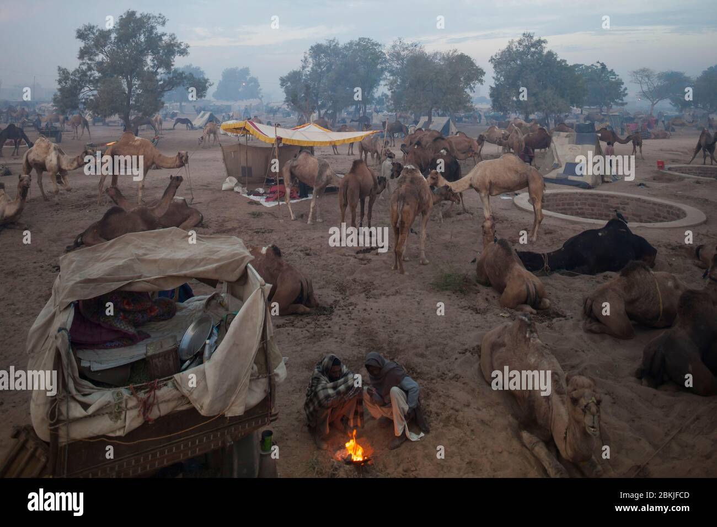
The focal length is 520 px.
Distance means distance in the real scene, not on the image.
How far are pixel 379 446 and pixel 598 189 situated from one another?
14.6 metres

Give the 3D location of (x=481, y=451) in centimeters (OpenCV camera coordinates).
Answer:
(109, 166, 462)

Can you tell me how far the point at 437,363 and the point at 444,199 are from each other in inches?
239

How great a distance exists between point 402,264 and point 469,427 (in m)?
4.61

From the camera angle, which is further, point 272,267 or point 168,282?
point 272,267

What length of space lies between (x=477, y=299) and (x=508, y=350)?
2621 millimetres

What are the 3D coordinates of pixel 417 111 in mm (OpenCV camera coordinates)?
(4816, -12342, 42531)

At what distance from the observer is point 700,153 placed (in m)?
27.0

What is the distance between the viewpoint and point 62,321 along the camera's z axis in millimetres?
3430

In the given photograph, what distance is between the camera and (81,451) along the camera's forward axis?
124 inches

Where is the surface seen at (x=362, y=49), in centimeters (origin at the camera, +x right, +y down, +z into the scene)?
(43, -2205, 5388)

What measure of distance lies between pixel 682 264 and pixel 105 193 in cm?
1416

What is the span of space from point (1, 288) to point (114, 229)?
6.61 ft

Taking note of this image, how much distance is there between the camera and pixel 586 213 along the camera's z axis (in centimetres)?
1516

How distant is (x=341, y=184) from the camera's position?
1129 cm

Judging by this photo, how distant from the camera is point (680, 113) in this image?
6888cm

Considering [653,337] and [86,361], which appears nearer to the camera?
[86,361]

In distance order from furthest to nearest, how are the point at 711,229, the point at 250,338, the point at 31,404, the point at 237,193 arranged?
1. the point at 237,193
2. the point at 711,229
3. the point at 250,338
4. the point at 31,404

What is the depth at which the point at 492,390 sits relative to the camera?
556 cm

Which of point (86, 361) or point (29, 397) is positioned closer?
point (86, 361)

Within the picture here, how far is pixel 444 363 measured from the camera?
616cm

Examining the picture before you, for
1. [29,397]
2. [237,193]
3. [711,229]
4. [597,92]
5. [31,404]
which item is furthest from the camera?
[597,92]

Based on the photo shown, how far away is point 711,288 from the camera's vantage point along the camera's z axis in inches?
273
